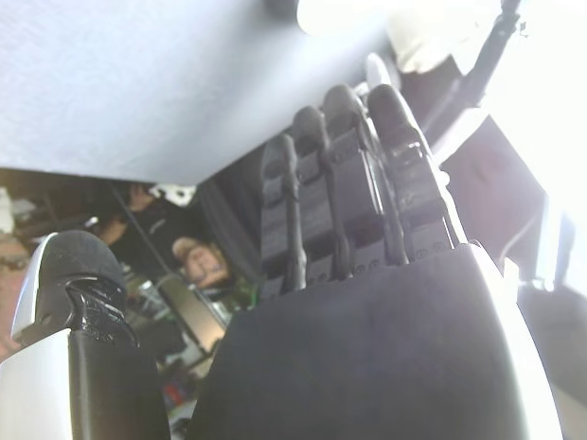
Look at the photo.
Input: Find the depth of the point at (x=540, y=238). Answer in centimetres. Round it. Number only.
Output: 50
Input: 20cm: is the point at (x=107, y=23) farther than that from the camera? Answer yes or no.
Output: yes
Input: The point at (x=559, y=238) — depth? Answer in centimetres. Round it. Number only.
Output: 50
